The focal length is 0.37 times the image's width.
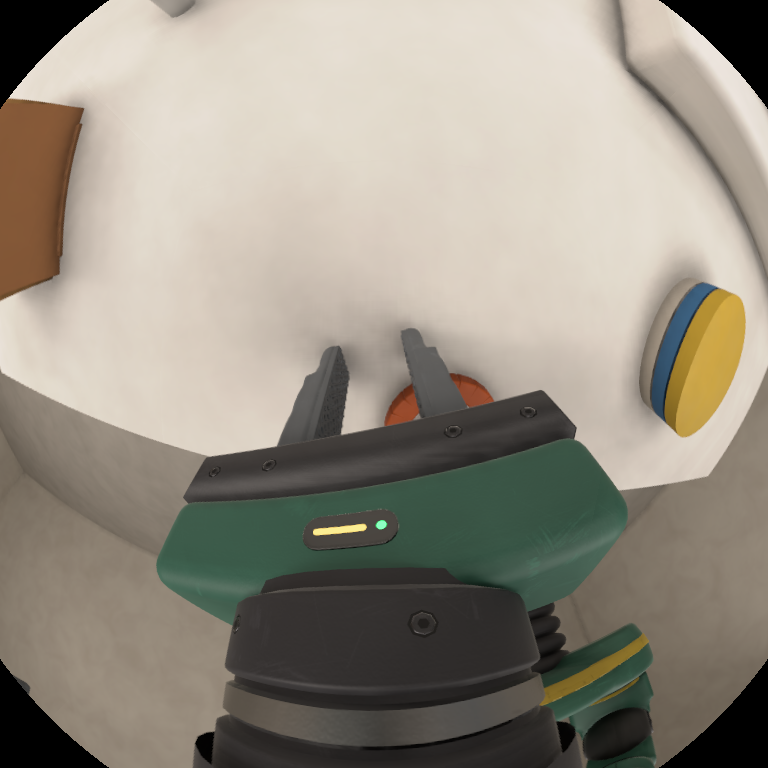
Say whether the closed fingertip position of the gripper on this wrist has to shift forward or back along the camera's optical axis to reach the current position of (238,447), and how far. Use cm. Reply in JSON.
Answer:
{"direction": "forward", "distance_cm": 4.4}

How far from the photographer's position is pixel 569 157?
0.12 meters

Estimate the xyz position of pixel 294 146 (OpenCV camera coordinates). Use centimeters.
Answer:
(-5.4, -14.2, 12.3)

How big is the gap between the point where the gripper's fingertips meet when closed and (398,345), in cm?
1.8

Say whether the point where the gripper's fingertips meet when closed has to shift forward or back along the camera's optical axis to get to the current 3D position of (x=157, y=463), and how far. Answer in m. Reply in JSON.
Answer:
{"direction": "forward", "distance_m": 1.125}

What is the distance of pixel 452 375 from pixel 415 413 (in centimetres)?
3.7

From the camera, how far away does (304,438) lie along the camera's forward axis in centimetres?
9.8

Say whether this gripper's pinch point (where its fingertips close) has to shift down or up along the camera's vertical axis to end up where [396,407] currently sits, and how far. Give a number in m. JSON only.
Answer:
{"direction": "down", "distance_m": 0.036}

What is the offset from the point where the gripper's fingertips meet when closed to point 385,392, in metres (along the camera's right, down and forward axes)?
(0.007, 0.026, 0.022)

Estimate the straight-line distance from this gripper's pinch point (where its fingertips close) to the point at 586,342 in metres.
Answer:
0.17

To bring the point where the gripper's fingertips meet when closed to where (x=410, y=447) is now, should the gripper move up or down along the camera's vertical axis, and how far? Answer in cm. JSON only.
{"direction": "down", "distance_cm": 3.5}

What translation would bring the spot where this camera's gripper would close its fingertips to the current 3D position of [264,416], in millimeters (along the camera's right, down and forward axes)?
(-89, 45, 29)

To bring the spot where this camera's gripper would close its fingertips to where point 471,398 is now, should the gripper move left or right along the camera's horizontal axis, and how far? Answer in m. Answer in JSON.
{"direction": "right", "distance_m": 0.069}

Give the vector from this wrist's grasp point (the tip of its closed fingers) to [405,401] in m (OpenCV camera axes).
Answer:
(0.021, 0.031, 0.010)

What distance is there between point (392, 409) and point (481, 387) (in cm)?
6.6

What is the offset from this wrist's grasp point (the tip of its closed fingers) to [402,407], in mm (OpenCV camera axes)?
(19, 36, 12)

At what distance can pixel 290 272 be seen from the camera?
6.39 inches

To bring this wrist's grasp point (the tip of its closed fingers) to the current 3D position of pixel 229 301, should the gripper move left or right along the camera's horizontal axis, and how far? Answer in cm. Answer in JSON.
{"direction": "left", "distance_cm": 9.8}

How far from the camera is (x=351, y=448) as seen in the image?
7.2 cm

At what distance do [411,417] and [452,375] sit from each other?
0.04 m
